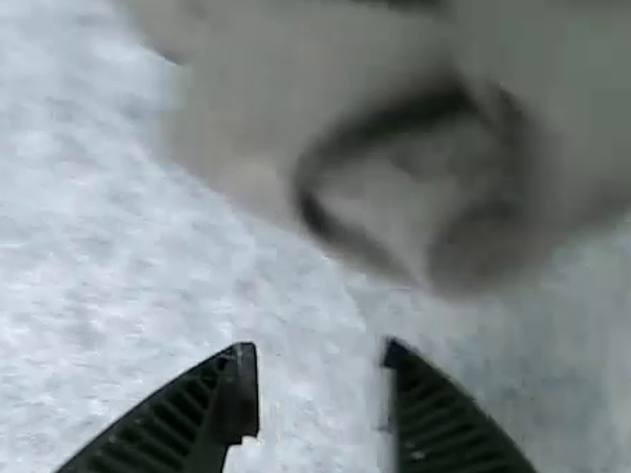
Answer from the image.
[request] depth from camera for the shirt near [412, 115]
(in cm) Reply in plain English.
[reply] The camera is separated from the shirt near [412, 115] by 19.9 cm.
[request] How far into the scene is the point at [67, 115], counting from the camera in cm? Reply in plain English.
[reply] The image puts the point at [67, 115] at a depth of 19.3 cm.
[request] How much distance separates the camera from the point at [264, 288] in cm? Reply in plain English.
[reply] The depth of the point at [264, 288] is 21.3 cm.
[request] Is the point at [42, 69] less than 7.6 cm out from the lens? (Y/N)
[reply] N
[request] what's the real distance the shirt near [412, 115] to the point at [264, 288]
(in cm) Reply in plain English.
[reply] The real-world distance between the shirt near [412, 115] and the point at [264, 288] is approximately 7.3 cm.
